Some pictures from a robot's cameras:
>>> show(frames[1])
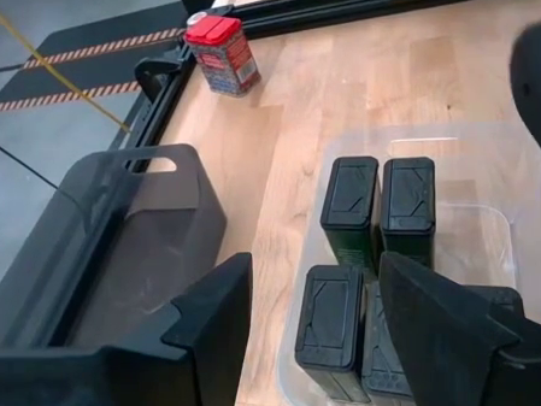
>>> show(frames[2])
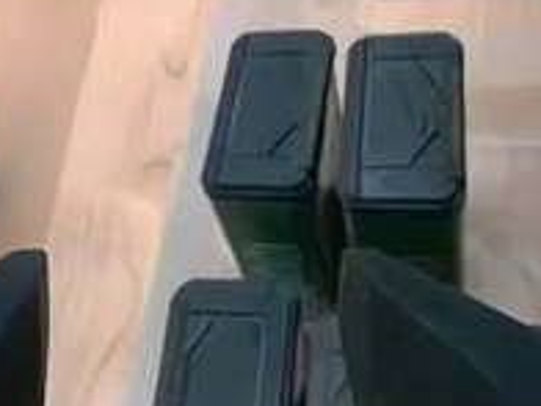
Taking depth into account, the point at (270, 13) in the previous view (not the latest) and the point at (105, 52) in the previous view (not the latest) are 2671 millimeters apart.
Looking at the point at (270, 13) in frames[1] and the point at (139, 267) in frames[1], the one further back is the point at (270, 13) in frames[1].
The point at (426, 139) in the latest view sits 240 millimeters from the camera.
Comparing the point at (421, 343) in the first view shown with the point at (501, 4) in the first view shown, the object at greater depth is the point at (501, 4) in the first view shown.
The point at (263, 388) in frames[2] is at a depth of 209 millimeters.
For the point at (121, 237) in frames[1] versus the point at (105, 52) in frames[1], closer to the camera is the point at (121, 237) in frames[1].
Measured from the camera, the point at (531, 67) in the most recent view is 356 millimeters away.
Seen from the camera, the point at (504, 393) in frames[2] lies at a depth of 73 millimeters.
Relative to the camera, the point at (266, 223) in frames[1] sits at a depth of 364 millimeters.
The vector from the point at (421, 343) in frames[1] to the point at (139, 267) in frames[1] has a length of 341 millimeters.
